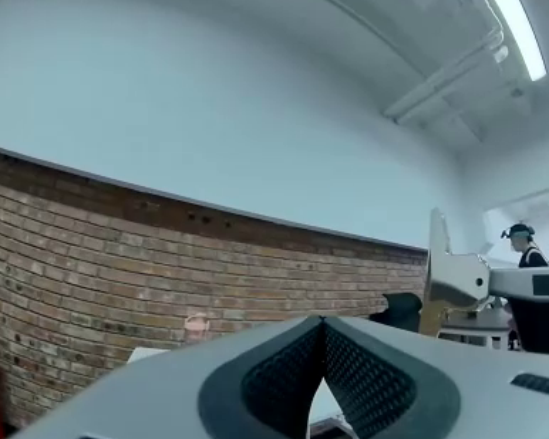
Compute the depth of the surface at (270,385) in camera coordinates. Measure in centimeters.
About 7.3 cm from the camera.
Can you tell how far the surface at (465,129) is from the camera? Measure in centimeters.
Maybe 214.3 cm.
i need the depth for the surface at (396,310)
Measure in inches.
The camera is 47.0 in from the surface at (396,310).
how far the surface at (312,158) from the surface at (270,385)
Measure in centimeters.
143.8 cm or so.
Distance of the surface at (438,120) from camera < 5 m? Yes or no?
Yes
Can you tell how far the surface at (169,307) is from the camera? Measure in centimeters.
Looks like 102.5 cm.
